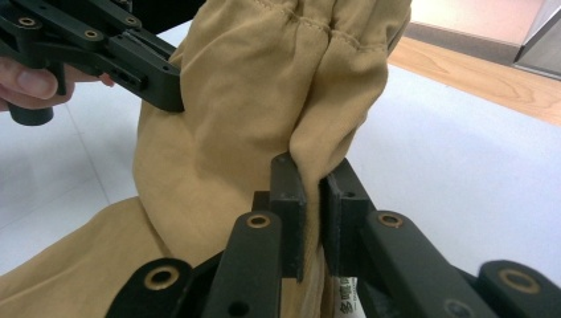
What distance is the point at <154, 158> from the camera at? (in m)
0.14 m
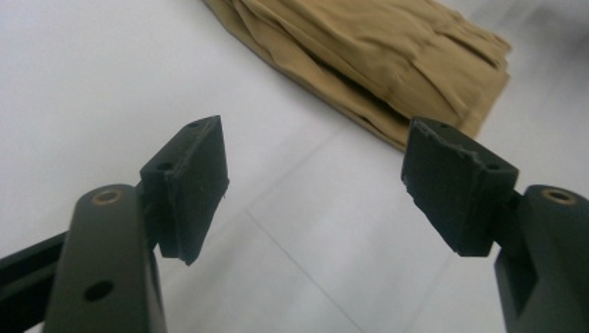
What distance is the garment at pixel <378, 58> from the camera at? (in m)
0.19 m
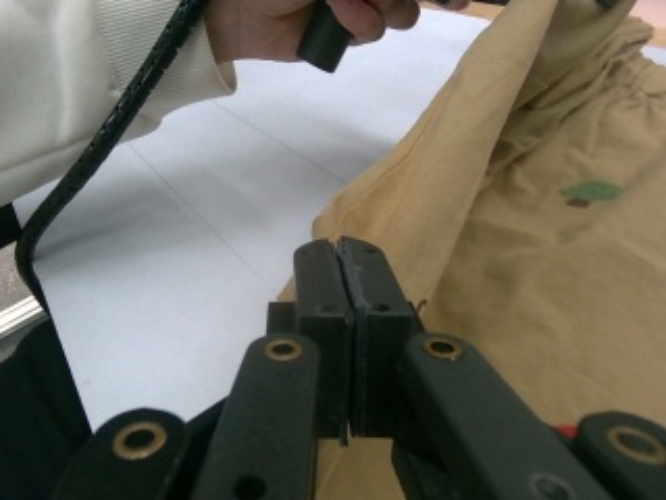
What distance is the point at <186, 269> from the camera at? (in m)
0.27 m
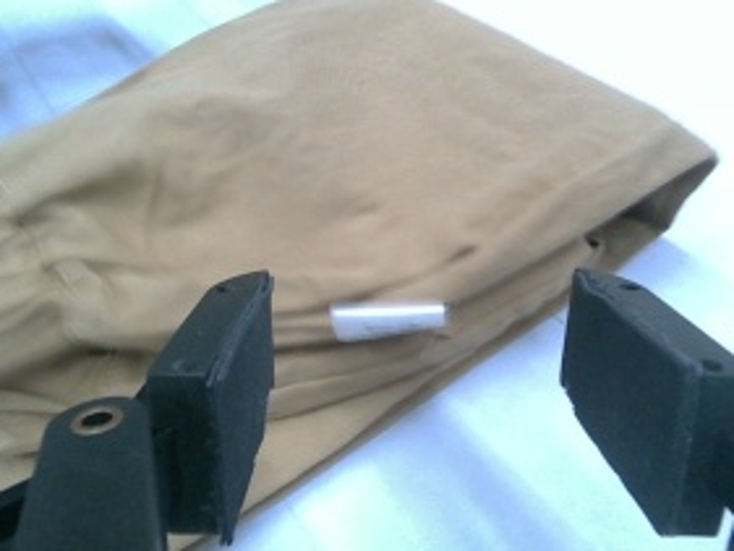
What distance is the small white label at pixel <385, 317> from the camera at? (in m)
0.15 m
